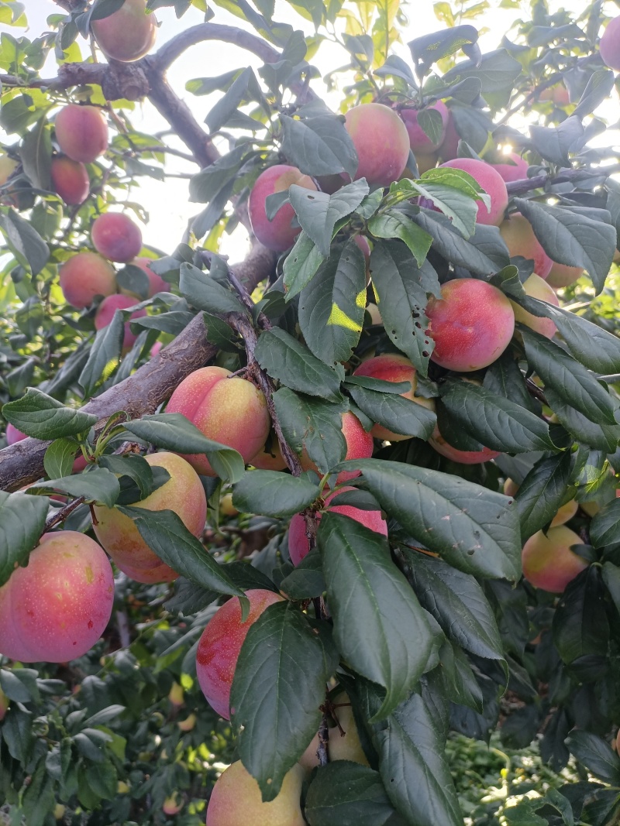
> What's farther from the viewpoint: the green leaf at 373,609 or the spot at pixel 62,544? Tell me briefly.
Probably the spot at pixel 62,544.
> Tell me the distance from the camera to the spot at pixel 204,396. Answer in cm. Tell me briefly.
Looks like 43.2 cm.
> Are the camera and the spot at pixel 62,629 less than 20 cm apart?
No
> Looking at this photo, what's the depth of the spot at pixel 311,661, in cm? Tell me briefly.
Looks like 32.8 cm.
